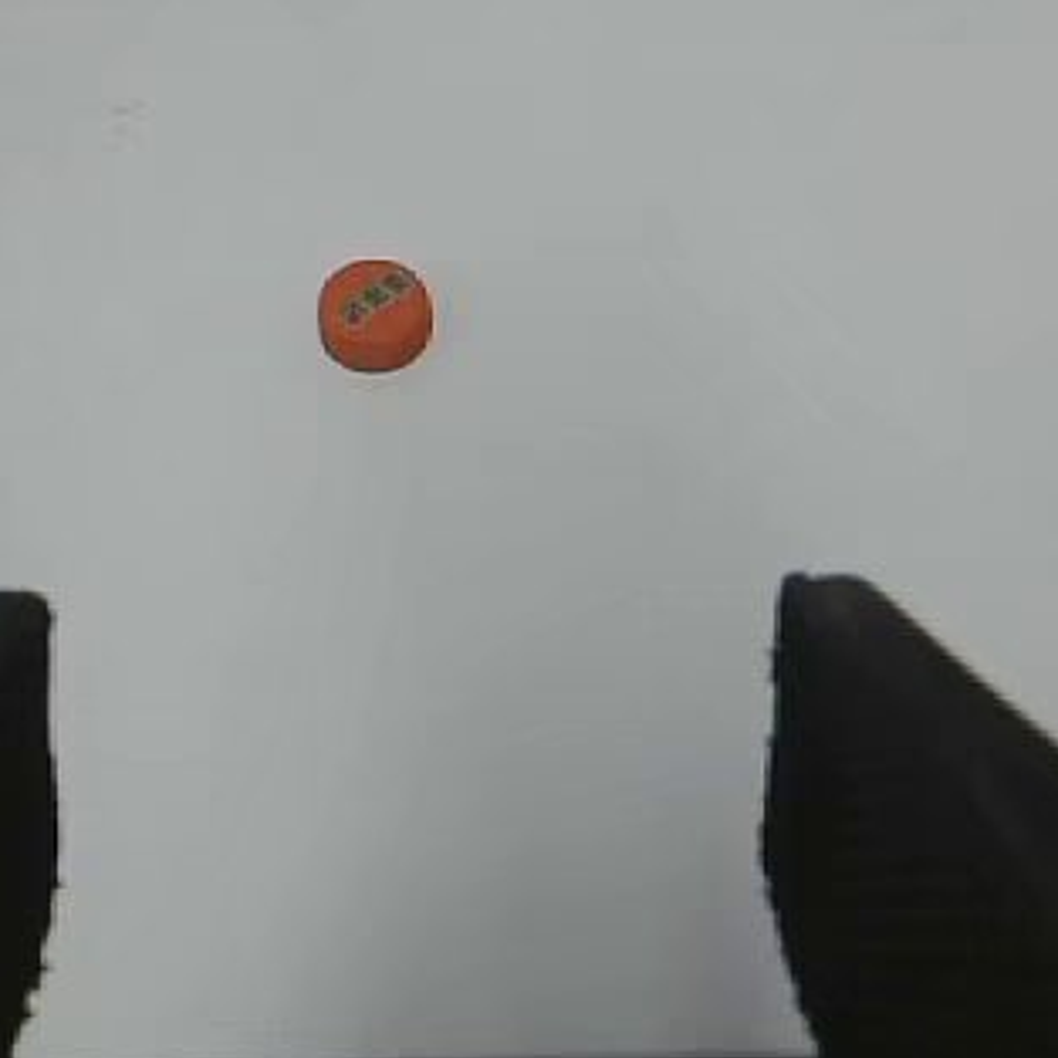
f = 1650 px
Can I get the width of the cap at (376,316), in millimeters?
Around 28 millimeters across.
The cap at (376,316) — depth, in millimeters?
I'd estimate 407 millimeters.
